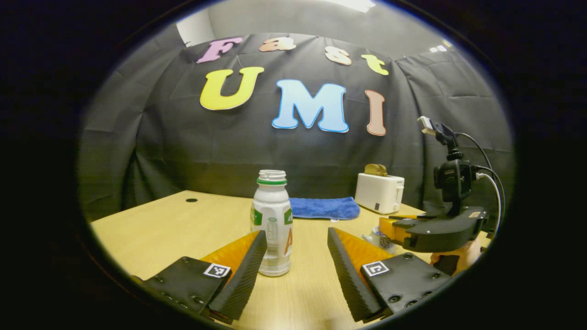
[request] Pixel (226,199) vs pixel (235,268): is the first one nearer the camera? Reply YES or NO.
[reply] NO
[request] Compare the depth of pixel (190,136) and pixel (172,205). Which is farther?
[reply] pixel (190,136)
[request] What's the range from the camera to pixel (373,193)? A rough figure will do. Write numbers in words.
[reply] fifty-three centimetres
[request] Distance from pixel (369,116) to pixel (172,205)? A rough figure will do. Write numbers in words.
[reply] one hundred six centimetres
